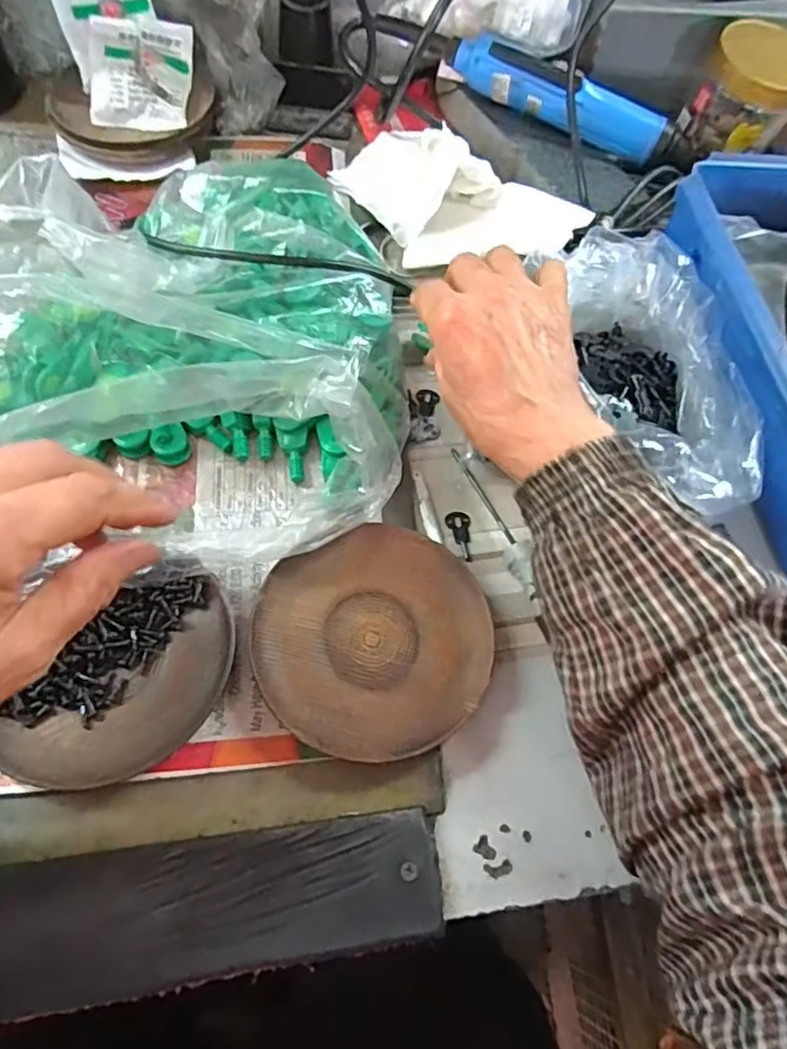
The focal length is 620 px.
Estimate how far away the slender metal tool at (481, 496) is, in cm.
36.0
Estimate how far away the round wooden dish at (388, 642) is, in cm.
30.4
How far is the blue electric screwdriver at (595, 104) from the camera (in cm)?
46.1
